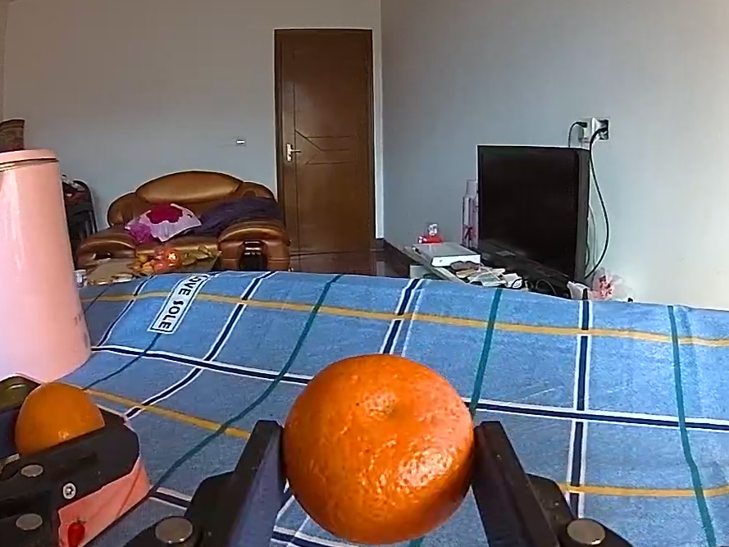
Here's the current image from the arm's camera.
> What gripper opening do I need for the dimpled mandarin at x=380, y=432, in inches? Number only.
1.7
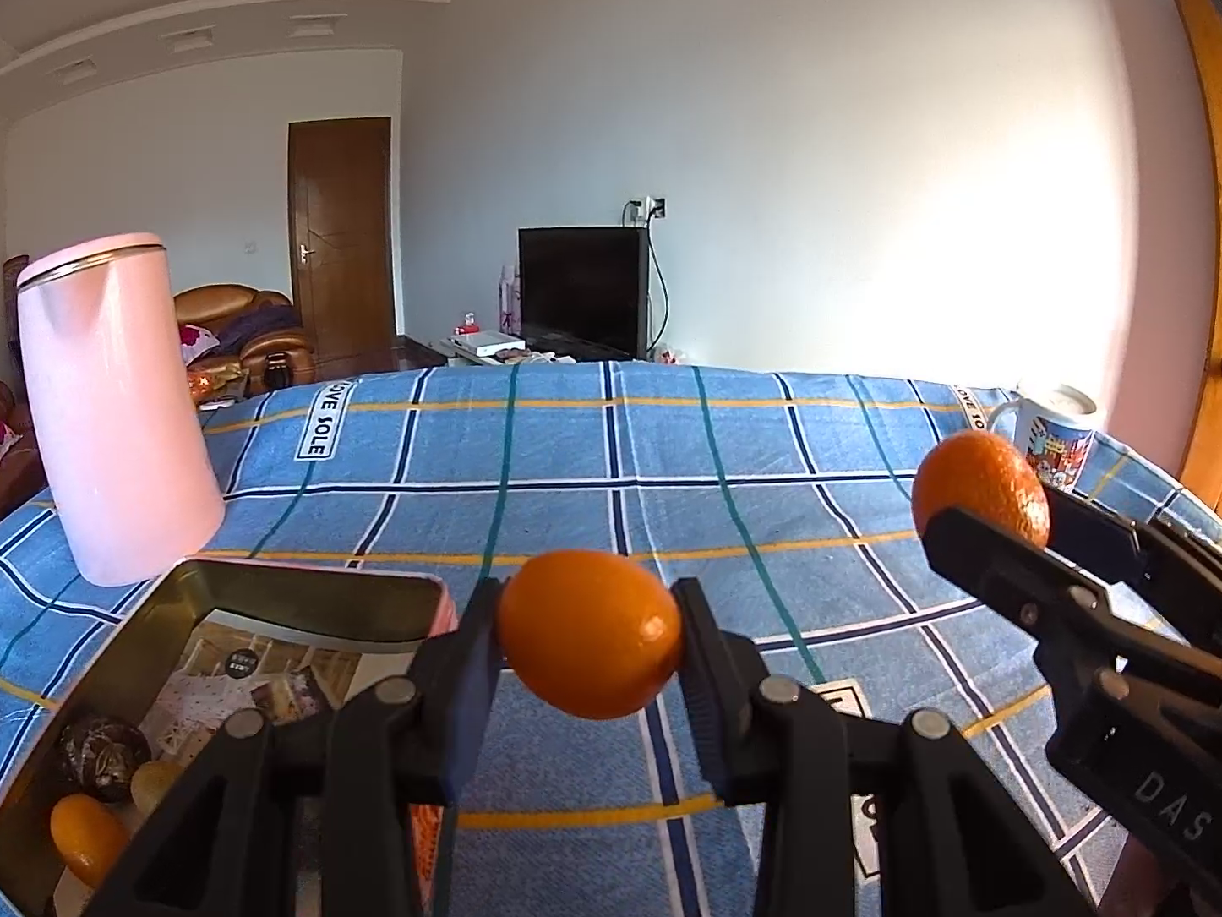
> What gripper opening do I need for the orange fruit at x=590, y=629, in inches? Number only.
1.5
